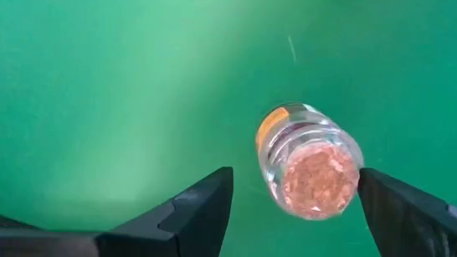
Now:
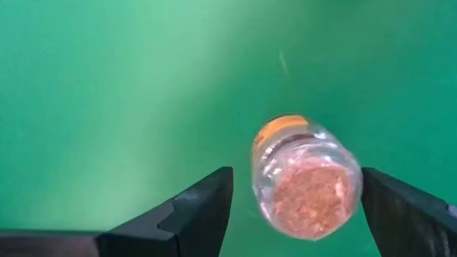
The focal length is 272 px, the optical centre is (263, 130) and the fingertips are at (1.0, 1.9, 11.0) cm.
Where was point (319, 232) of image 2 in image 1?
[324, 212]
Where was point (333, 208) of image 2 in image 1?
[337, 191]
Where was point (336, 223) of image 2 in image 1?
[340, 203]
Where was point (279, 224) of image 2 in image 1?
[286, 206]
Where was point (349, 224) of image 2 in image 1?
[351, 206]
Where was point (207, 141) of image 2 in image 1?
[216, 131]
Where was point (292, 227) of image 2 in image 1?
[298, 208]
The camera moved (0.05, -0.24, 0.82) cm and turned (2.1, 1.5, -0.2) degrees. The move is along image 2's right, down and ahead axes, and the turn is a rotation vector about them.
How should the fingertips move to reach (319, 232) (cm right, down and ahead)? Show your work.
In image 1: (324, 212)
Lens distortion: small
Corrected for the turn = (324, 212) rotated by (-2.1, -1.5, 0.2) degrees = (317, 223)
Shift in y = 223 - 232 = -9 px, too small to triangulate
Depth by eye: about 9.2 cm
Right of the camera = (x - centre x) * depth / focal length = (319 - 263) * 9.2 / 272 = 1.9 cm
Down from the camera = (y - centre y) * depth / focal length = (232 - 130) * 9.2 / 272 = 3.4 cm
From the fingertips = (right, down, depth) - fingertips = (1.9, 3.4, 9.2) - (1.0, 1.9, 11.0) = (0.9, 1.5, -1.8) cm
If I closed now, would that point be between the fingertips? yes
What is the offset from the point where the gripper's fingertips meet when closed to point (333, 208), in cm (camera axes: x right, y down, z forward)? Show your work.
In image 1: (337, 191)
Lens distortion: small
Corrected for the turn = (337, 191) rotated by (-2.1, -1.5, 0.2) degrees = (330, 201)
Shift in y = 201 - 208 = -7 px, too small to triangulate
Depth by eye: about 9.0 cm
Right of the camera = (x - centre x) * depth / focal length = (333 - 263) * 9.0 / 272 = 2.3 cm
Down from the camera = (y - centre y) * depth / focal length = (208 - 130) * 9.0 / 272 = 2.6 cm
From the fingertips = (right, down, depth) - fingertips = (2.3, 2.6, 9.0) - (1.0, 1.9, 11.0) = (1.3, 0.7, -2.0) cm
If I closed now, would that point be between the fingertips? yes
